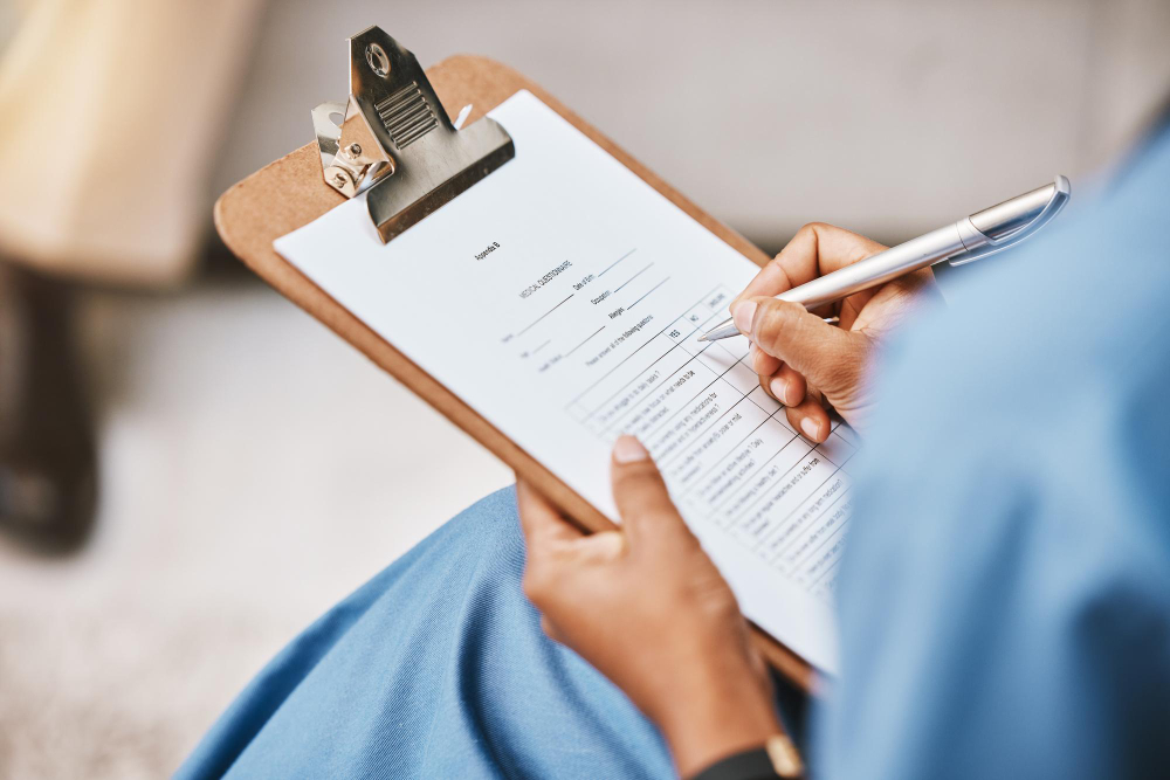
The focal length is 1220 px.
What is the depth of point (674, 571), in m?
0.387
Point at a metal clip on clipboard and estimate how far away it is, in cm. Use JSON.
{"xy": [399, 139], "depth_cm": 44.4}
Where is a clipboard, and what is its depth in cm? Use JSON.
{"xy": [312, 197], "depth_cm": 44.5}
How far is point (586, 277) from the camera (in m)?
0.456
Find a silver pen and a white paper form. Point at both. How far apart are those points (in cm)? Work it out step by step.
Silver pen: at (930, 249), depth ≈ 44.6 cm
White paper form: at (603, 353), depth ≈ 43.9 cm
Offset across the image ≈ 12.6 cm
Depth offset = 44.6 - 43.9 = 0.7 cm
Straight-line distance = √(offset across the image² + depth offset²) = √(12.6² + 0.7²) = 12.6 cm
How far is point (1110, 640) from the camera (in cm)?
28.5
